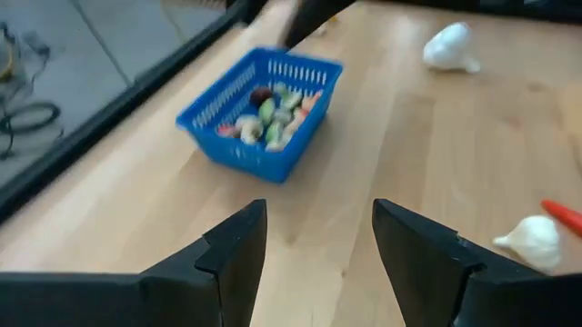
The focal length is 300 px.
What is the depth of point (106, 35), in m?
2.36
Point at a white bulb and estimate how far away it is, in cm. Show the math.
Position in the image: (532, 240)
Edges: (522, 257), (546, 217)
Span in the image = √((546 - 522)² + (257 - 217)²) = 47 px
Physical span ≈ 3.5 cm
Distance = focal length × physical span / span in the image = 300 × 3.5 / 47 = 22.3 cm
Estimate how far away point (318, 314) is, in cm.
20.9
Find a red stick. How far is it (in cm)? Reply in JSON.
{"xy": [568, 216], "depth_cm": 24.6}
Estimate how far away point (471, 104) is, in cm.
35.8
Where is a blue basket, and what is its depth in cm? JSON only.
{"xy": [269, 66], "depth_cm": 35.6}
